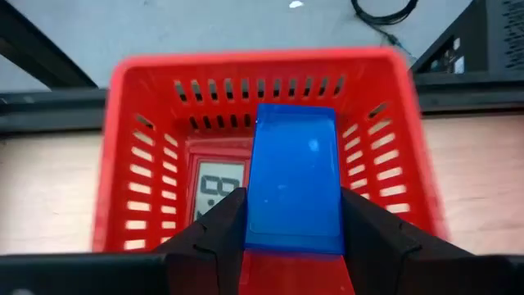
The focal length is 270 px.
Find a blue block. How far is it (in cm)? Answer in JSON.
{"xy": [293, 188], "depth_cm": 9.7}
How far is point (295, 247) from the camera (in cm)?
8.8
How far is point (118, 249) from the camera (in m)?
0.089
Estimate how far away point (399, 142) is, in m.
0.102
